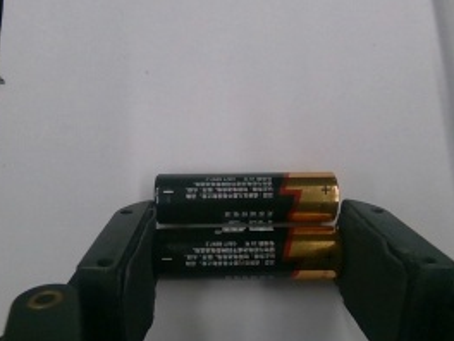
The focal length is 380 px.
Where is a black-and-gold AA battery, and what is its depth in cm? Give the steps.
Position in the image: (246, 198)
Edge pixels: (155, 199), (337, 197)
Apparent size = √((337 − 155)² + (199 − 197)²) = 182 px
Real size ≈ 4.4 cm
Distance = focal length × real size ÷ apparent size = 380 × 4.4 ÷ 182 = 9.2 cm
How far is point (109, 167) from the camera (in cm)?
11.4
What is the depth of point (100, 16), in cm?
12.5
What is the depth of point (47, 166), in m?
0.115
